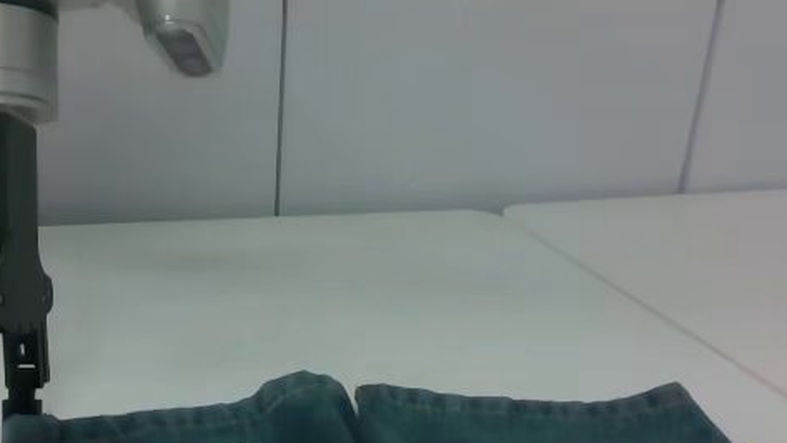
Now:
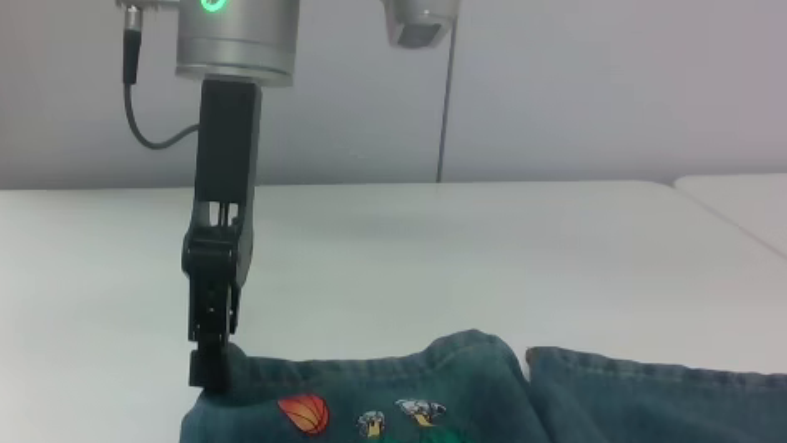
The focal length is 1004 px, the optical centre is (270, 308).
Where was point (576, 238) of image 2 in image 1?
[409, 270]
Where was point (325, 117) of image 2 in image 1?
[157, 152]
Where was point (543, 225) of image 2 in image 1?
[377, 257]
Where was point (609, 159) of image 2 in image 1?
[441, 189]
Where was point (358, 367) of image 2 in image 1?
[185, 416]
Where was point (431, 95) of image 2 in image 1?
[264, 129]
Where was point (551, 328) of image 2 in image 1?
[382, 364]
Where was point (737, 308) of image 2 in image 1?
[561, 336]
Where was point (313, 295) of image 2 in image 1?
[142, 339]
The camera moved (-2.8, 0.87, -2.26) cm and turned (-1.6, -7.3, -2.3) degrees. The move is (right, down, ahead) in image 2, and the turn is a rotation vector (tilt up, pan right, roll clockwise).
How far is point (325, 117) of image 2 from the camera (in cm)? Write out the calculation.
In image 1: (157, 152)
Lens distortion: small
Corrected for the turn = (157, 152) rotated by (1.6, 7.3, 2.3) degrees = (292, 122)
Disparity in x = 292 - 325 = -33 px
Pixels from centre = 292 - 270 = 22 px
Depth = (focal length * move right - pixels from centre * move ahead) / disparity = (1004 * (-2.8) - 22 * (-2.26)) / (-33) = (-2811.2 - (-49.72)) / (-33) = -2761.48 / (-33) = 83.7 cm
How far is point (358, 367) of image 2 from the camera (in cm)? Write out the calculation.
In image 1: (185, 416)
Lens distortion: small
Corrected for the turn = (185, 416) rotated by (1.6, 7.3, 2.3) degrees = (309, 387)
Disparity in x = 309 - 358 = -49 px
Pixels from centre = 309 - 270 = 39 px
Depth = (focal length * move right - pixels from centre * move ahead) / disparity = (1004 * (-2.8) - 39 * (-2.26)) / (-49) = (-2811.2 - (-88.14)) / (-49) = -2723.06 / (-49) = 55.6 cm
